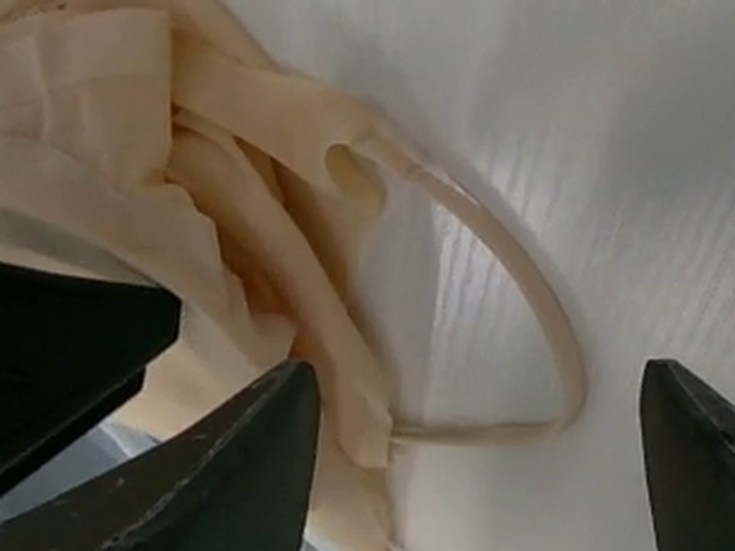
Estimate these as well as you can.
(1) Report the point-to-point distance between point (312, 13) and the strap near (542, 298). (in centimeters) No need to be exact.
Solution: As the crow flies, point (312, 13) to the strap near (542, 298) is 8 cm.
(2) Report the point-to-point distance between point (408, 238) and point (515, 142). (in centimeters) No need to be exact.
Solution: As the crow flies, point (408, 238) to point (515, 142) is 5 cm.
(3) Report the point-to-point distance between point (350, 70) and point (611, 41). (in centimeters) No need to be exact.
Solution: As the crow flies, point (350, 70) to point (611, 41) is 7 cm.
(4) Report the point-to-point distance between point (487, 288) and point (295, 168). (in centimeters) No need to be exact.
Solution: As the crow flies, point (487, 288) to point (295, 168) is 5 cm.
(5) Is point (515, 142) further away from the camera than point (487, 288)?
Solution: No
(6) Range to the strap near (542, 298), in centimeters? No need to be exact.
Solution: The range from the camera to the strap near (542, 298) is 20 cm.
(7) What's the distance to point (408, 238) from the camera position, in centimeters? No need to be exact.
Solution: From the look of it, point (408, 238) is 22 cm from the camera.
